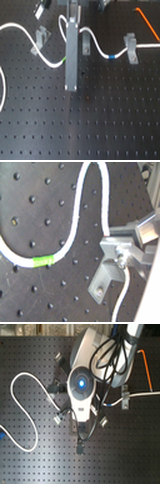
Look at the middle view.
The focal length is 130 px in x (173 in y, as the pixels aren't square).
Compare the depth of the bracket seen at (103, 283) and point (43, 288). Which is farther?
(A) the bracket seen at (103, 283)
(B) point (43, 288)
(A) the bracket seen at (103, 283)
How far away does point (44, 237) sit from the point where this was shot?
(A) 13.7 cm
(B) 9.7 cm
(A) 13.7 cm
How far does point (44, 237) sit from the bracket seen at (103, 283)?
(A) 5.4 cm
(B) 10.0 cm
(B) 10.0 cm
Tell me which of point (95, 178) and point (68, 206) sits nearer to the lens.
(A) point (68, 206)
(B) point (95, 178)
(A) point (68, 206)
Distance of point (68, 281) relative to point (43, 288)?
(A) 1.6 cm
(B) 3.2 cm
(B) 3.2 cm
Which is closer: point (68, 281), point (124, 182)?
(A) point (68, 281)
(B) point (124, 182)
(A) point (68, 281)
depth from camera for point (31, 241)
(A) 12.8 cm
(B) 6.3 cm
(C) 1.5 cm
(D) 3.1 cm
(A) 12.8 cm
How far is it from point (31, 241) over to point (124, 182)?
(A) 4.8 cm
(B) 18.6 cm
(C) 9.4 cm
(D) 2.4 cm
(B) 18.6 cm
